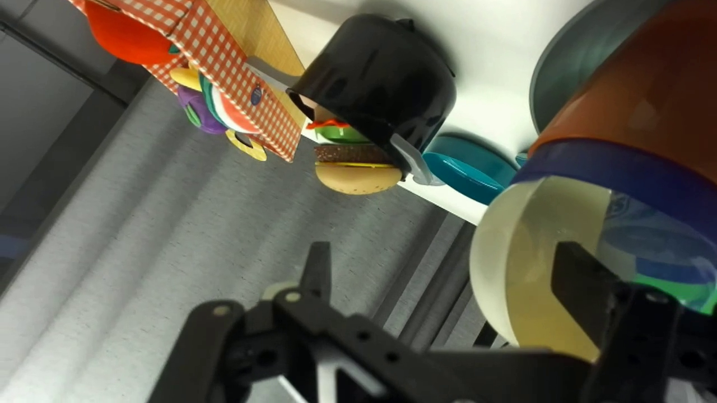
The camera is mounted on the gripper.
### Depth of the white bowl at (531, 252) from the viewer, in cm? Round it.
15 centimeters

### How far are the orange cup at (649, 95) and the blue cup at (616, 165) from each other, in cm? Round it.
3 centimeters

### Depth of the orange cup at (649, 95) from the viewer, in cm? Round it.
14 centimeters

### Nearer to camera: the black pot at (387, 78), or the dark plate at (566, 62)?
The dark plate

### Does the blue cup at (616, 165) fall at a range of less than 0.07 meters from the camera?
No

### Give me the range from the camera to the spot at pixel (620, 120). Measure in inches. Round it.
5 inches

